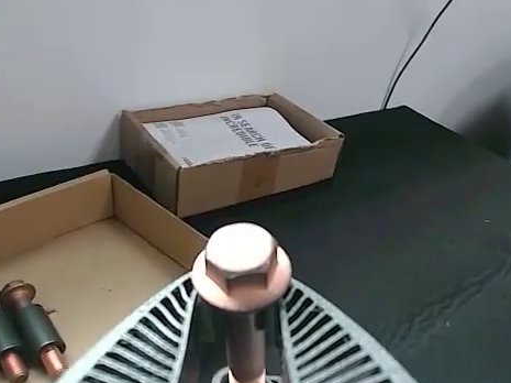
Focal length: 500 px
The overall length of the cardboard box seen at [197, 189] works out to 8.7in.
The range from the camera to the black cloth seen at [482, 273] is 19.3in.
